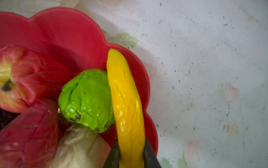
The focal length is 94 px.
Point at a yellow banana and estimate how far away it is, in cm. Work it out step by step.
Location: (126, 98)
Opposite edges: (113, 110), (141, 106)
Size in pixels = √((141 − 113)² + (110 − 106)²) = 28 px
Actual size ≈ 2.3 cm
Distance from the camera = focal length × actual size ÷ size in pixels = 94 × 2.3 ÷ 28 = 7.7 cm
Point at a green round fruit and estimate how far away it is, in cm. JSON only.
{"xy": [86, 100], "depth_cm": 8.8}
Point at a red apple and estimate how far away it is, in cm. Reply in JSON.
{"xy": [21, 81], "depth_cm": 8.4}
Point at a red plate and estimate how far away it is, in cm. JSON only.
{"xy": [65, 36], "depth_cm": 12.3}
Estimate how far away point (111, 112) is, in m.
0.10
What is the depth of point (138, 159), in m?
0.07
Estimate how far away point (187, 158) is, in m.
0.17
